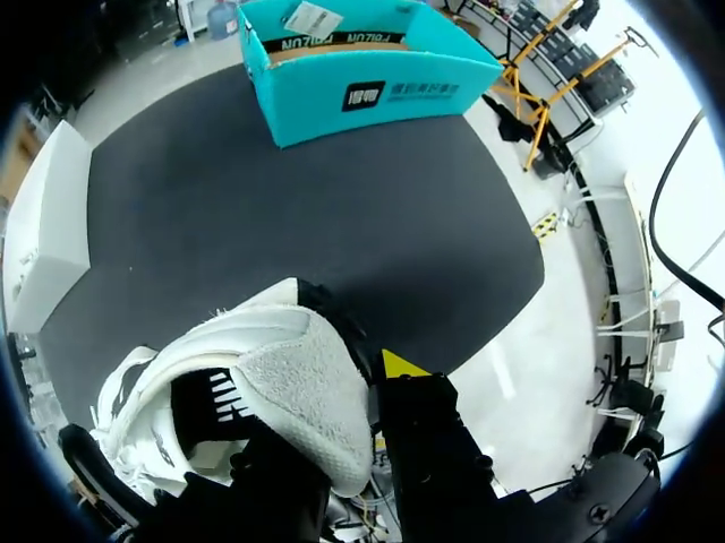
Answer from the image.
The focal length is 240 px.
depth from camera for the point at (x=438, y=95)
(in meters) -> 0.318 m.
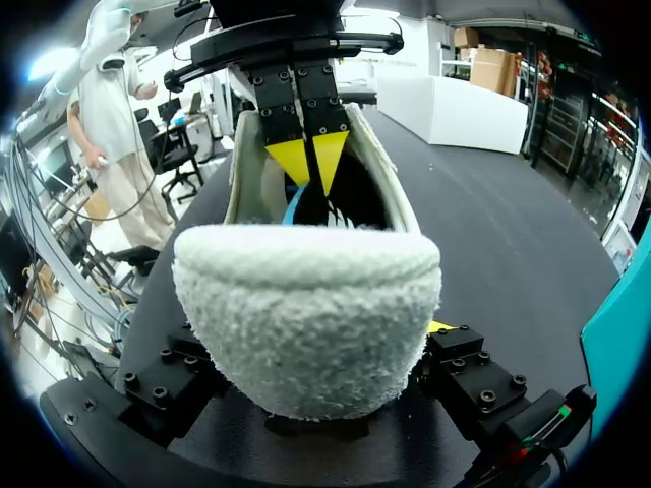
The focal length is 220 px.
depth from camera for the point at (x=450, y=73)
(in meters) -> 3.045 m.
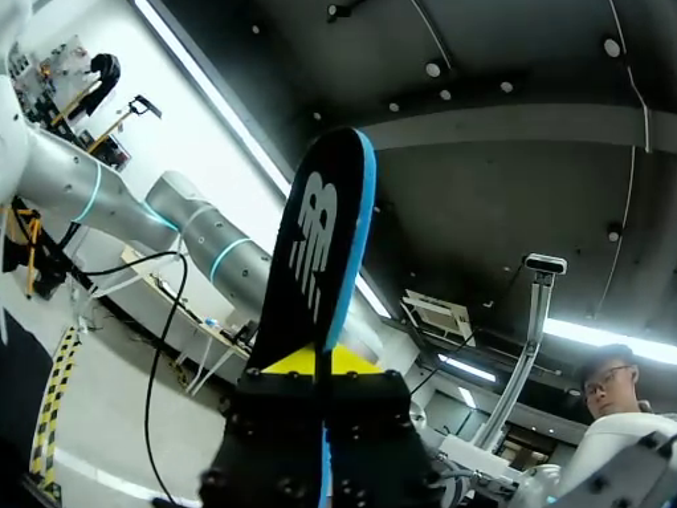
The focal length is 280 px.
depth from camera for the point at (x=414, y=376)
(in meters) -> 5.960 m.
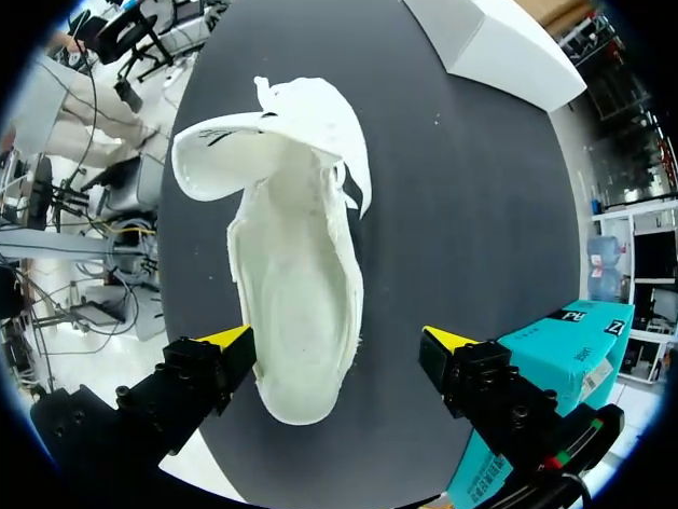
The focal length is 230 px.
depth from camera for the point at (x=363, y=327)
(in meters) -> 0.224 m.
